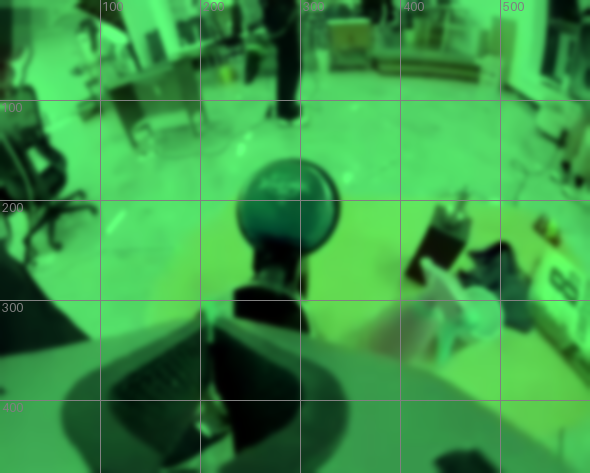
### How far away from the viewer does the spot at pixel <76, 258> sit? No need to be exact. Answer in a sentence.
The distance between the lens and the spot at pixel <76, 258> is 101 cm.

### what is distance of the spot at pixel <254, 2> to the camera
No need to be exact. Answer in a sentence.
Along the camera's viewing axis, the spot at pixel <254, 2> is 121 cm out.

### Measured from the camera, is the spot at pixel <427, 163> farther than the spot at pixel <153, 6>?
no

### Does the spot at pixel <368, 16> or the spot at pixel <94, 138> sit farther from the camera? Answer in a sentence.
Between the spot at pixel <368, 16> and the spot at pixel <94, 138>, the greater distance from the camera belongs to the spot at pixel <368, 16>.

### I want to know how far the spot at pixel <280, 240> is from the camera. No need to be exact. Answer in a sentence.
The estimated depth of the spot at pixel <280, 240> from the camera is 19 cm.

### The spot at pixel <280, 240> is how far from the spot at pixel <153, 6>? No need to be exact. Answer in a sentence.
A straight line from the spot at pixel <153, 6> to the spot at pixel <280, 240> would be 482 cm long.

